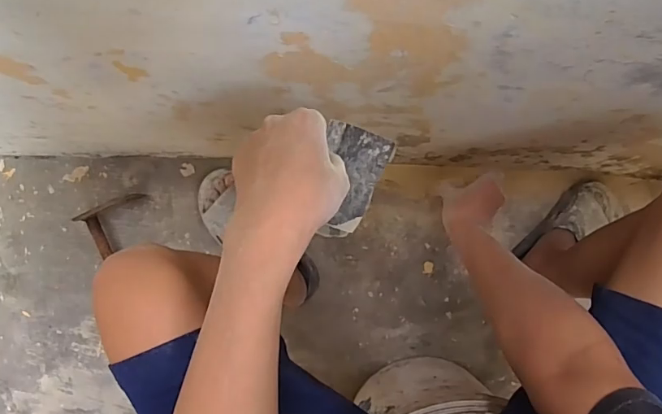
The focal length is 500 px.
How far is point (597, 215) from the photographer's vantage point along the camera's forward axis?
2.663ft

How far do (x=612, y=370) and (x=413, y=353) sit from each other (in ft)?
1.854

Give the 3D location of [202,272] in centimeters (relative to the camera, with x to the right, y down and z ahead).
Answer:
(-10.7, 5.4, 40.3)

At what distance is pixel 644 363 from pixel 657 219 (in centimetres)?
13.4

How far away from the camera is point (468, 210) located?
0.619 meters

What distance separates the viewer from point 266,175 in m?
0.334

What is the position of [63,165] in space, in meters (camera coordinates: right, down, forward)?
(-0.545, -0.082, 0.915)

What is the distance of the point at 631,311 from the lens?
388mm

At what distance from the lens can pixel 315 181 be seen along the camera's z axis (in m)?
0.333

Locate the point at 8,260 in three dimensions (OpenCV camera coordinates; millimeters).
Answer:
(-693, 116, 908)

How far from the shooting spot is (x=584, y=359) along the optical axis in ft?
1.161

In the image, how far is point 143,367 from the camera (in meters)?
0.355

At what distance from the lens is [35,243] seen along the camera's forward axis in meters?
0.905

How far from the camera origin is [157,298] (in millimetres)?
355
